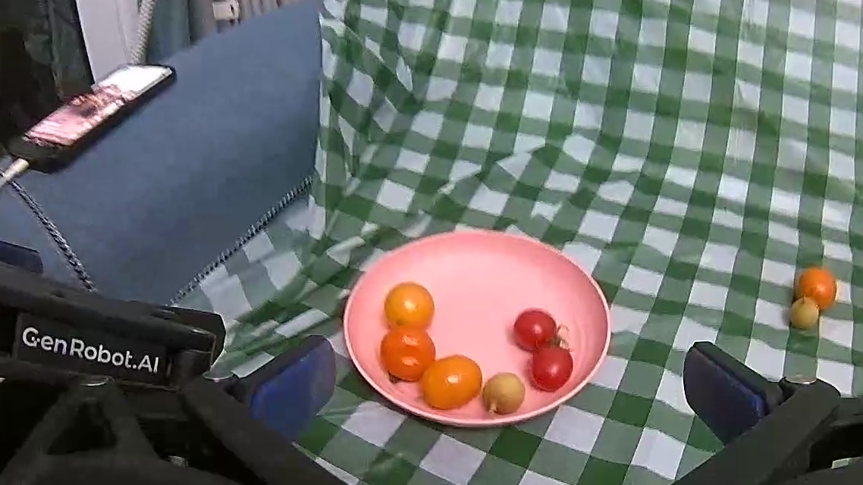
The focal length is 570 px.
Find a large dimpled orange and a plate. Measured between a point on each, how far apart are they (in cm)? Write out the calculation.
Large dimpled orange: at (450, 383), depth: about 35.9 cm
Plate: at (480, 276), depth: about 47.6 cm
Offset in the image plane: about 5.9 cm
Depth offset = 47.6 - 35.9 = 11.7 cm
Distance = sqrt(offset in the image plane^2 + depth offset^2) = sqrt(5.9^2 + 11.7^2) = 13.1 cm
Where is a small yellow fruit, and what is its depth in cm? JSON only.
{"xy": [804, 314], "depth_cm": 42.8}
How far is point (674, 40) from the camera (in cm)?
63.6
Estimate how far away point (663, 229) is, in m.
0.546
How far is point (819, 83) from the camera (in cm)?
58.5
